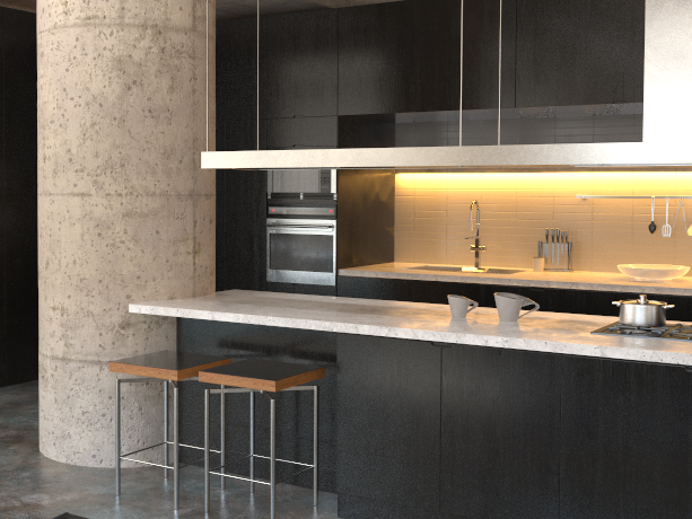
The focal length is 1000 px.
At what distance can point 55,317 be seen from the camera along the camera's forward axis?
570cm

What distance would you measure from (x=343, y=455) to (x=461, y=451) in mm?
611

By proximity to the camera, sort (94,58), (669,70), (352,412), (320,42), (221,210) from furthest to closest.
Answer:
(221,210)
(320,42)
(94,58)
(352,412)
(669,70)

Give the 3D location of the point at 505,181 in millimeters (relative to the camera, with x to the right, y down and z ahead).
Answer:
(1302, -647, 8327)

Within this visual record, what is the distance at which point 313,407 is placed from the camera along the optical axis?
17.4 ft

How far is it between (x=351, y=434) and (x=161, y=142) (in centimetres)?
201

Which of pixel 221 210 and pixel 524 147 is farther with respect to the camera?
pixel 221 210

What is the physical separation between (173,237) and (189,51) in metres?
1.08

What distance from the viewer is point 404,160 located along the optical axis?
190 inches

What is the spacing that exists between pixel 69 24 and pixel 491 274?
12.1 feet

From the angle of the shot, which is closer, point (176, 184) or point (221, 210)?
point (176, 184)

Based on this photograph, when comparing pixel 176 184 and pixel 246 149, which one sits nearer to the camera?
pixel 176 184

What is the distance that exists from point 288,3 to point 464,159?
424cm

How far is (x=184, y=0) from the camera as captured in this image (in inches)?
223

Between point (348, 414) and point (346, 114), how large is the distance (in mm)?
3582

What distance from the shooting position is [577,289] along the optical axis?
23.2ft

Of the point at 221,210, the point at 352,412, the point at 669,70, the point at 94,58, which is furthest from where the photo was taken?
the point at 221,210

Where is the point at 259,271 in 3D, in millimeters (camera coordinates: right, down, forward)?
(-729, 99, 8359)

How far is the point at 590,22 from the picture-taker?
22.6 ft

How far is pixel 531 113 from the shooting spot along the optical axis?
304 inches

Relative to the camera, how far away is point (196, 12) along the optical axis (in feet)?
18.8

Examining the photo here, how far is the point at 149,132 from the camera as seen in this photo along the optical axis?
557 cm

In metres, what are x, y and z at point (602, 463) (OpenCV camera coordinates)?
(1.05, 0.84, 4.23)
